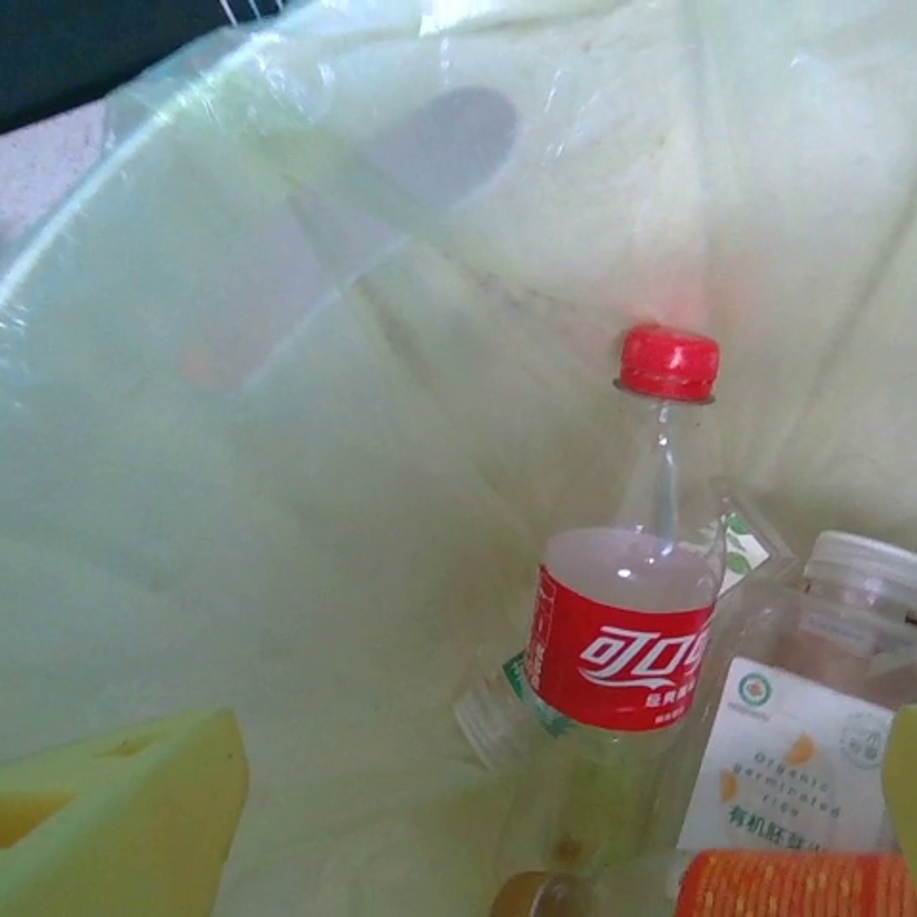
the white-capped bottle at pixel x=835, y=717 along-axis offset from fingertips	0.118 m.
range to the red-capped bottle at pixel x=629, y=640	0.230 m.
the white-capped bottle at pixel x=835, y=717 left or right of hand	Right.
lateral correction for the red-capped bottle at pixel x=629, y=640	0.022 m to the right.
